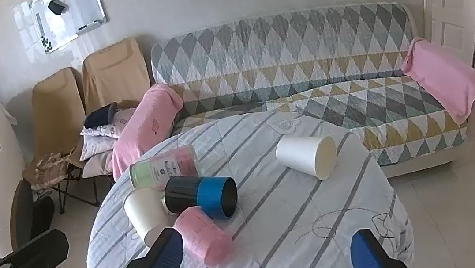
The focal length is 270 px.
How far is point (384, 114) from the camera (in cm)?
114.8
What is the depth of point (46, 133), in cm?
155.7
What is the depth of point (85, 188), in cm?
173.0
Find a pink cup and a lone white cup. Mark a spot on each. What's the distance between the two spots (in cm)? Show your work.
Pink cup: at (202, 240), depth ≈ 33.4 cm
Lone white cup: at (306, 155), depth ≈ 42.3 cm
Offset across the image ≈ 18.2 cm
Depth offset = 42.3 - 33.4 = 8.9 cm
Distance = √(offset across the image² + depth offset²) = √(18.2² + 8.9²) = 20.3 cm
